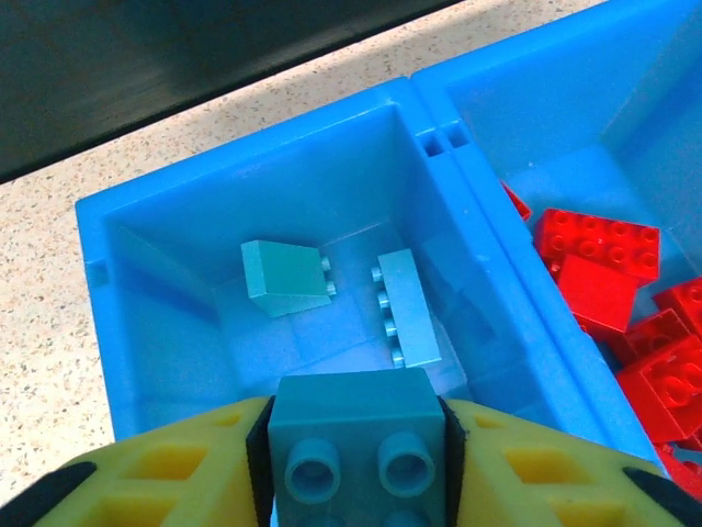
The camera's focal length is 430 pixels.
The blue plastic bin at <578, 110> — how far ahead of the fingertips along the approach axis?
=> 0.189 meters.
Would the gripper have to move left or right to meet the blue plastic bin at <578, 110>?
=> Right.
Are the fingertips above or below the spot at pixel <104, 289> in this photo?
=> Below.
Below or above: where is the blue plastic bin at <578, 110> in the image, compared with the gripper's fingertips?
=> Above.
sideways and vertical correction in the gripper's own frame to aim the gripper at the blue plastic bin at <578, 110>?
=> 0.125 meters right, 0.041 meters up.
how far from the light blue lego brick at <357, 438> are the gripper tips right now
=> 0.016 meters.
